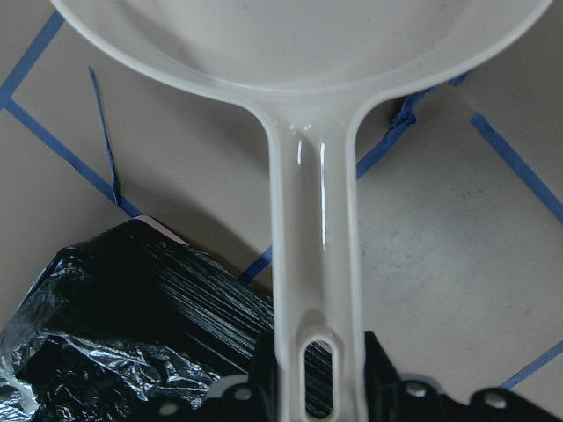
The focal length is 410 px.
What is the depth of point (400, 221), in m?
0.324
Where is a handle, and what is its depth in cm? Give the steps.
Pixel: (318, 299)
Endpoints: (273, 271), (358, 267)
Apparent size = √((358 - 273)² + (271 - 267)²) = 85 px
True size ≈ 3.0 cm
Distance from the camera = focal length · true size / apparent size = 410 · 3.0 / 85 = 14.5 cm
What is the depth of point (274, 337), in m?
0.142
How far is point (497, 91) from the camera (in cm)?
29.4
